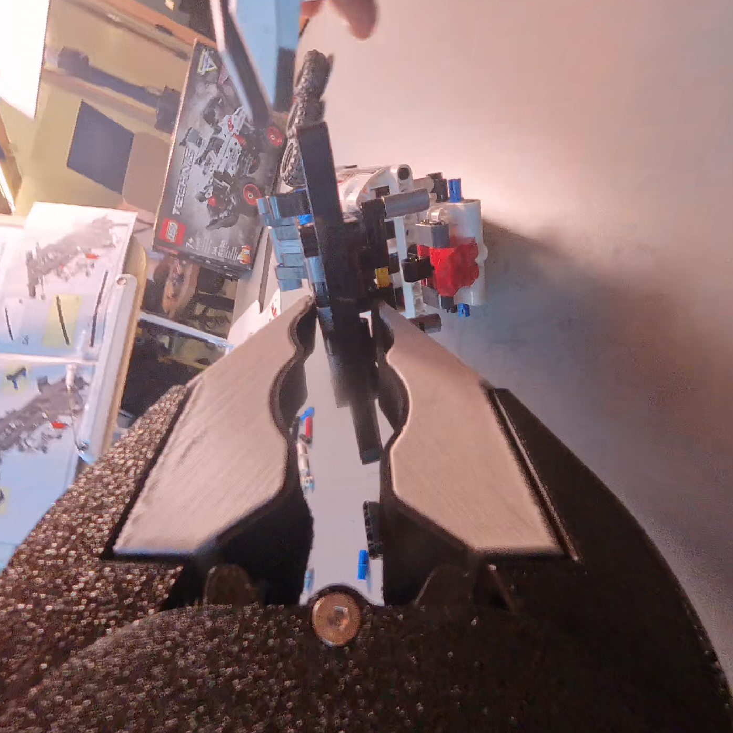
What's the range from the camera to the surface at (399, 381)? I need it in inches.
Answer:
4in.
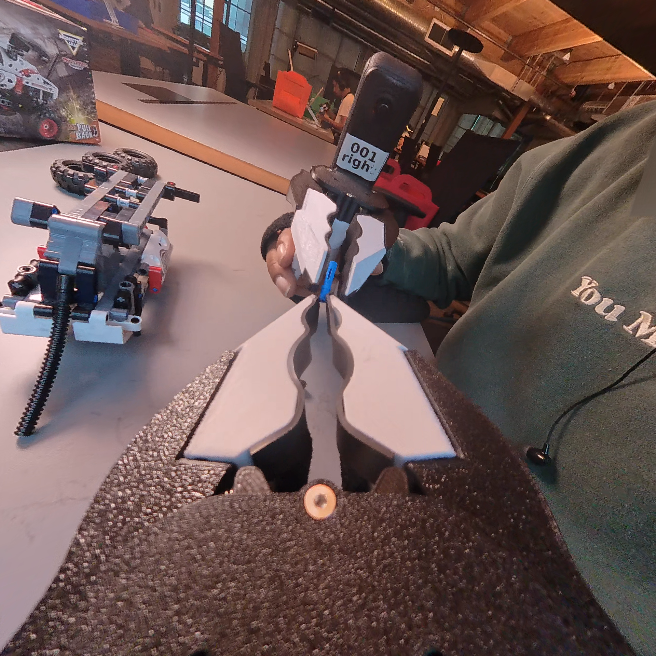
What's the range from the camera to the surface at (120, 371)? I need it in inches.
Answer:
8in.
